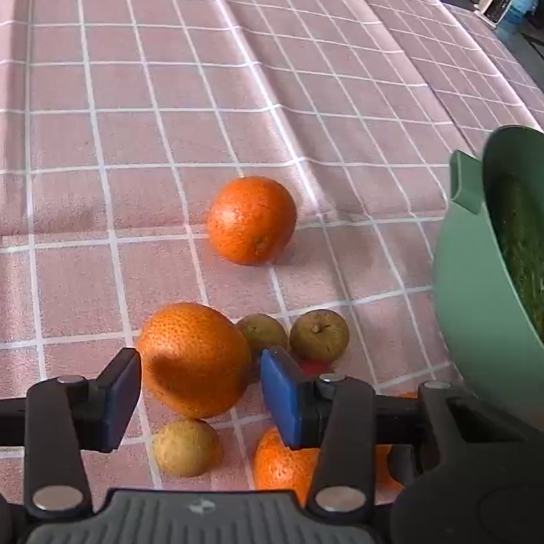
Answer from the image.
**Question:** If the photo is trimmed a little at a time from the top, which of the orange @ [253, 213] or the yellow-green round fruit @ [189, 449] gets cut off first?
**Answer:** The orange.

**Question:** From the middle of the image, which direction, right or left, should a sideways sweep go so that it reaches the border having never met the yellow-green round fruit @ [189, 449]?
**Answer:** Right.

